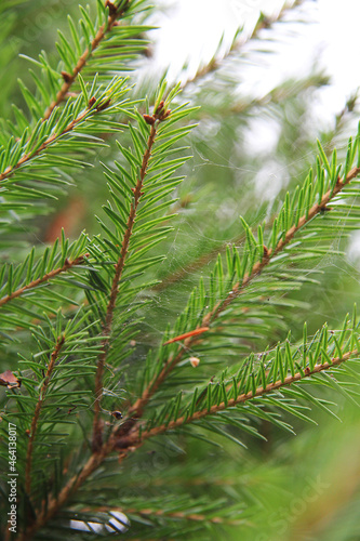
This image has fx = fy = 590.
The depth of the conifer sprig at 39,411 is 21.2 centimetres.
